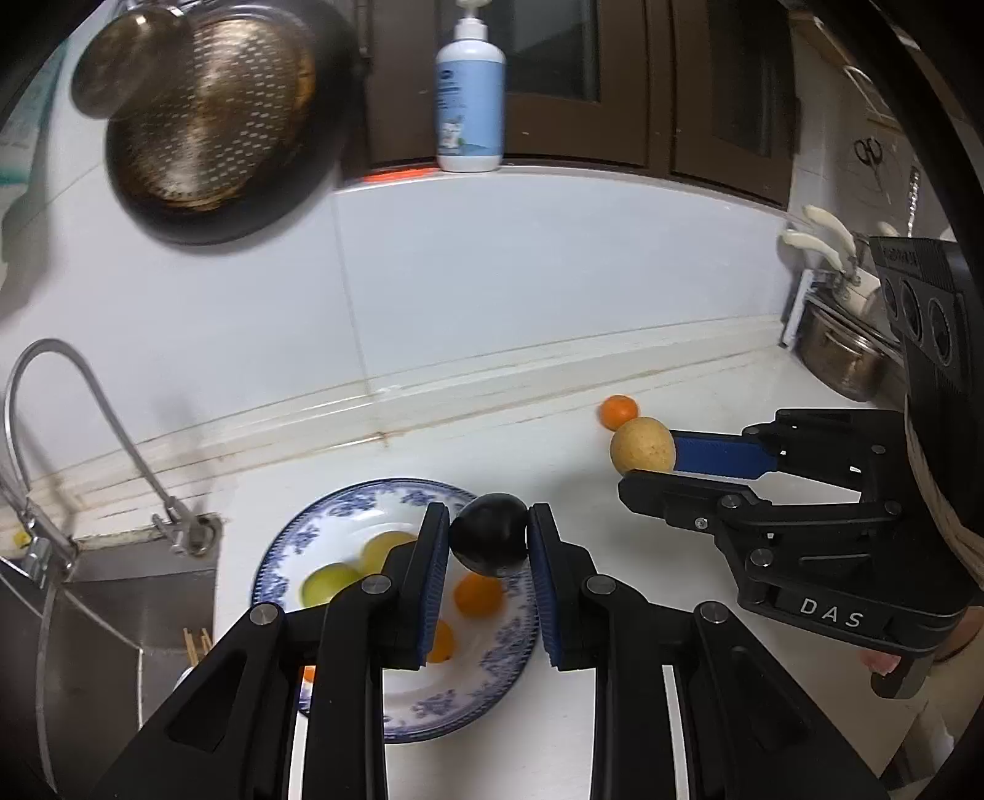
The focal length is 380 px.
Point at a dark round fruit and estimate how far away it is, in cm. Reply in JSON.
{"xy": [486, 537], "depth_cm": 11.6}
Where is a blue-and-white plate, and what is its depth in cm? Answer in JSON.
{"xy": [425, 704], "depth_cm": 18.3}
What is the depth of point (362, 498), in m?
0.312
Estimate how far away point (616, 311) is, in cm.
41.7
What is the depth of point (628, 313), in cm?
42.5
